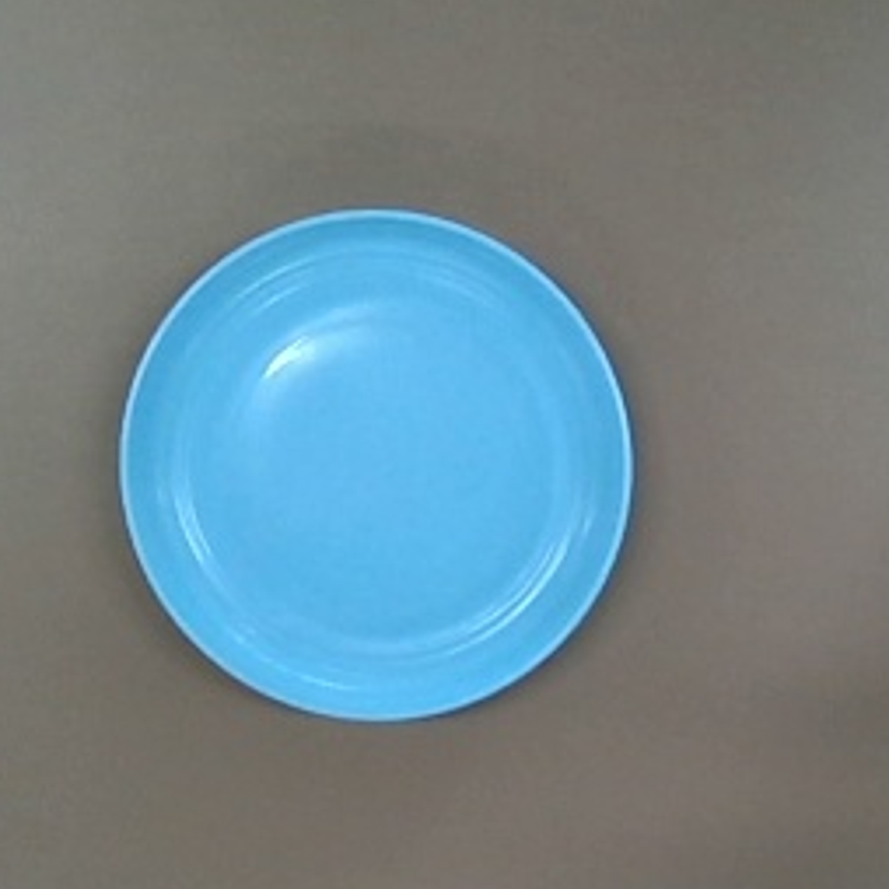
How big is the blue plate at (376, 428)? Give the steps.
True size ≈ 20.0 cm
Edges: (376, 211), (376, 719)
Apparent size = 719 - 211 = 508 px
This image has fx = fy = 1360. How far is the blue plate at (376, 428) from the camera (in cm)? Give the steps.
Distance = focal length * true size / apparent size = 1360 * 20.0 / 508 = 53.5 cm
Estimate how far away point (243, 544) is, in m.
0.548
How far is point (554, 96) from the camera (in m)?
0.534
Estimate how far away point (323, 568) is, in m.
0.551
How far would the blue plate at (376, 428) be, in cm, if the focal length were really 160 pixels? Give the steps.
Distance = focal length * true size / apparent size = 160 * 20.0 / 508 = 6.3 cm
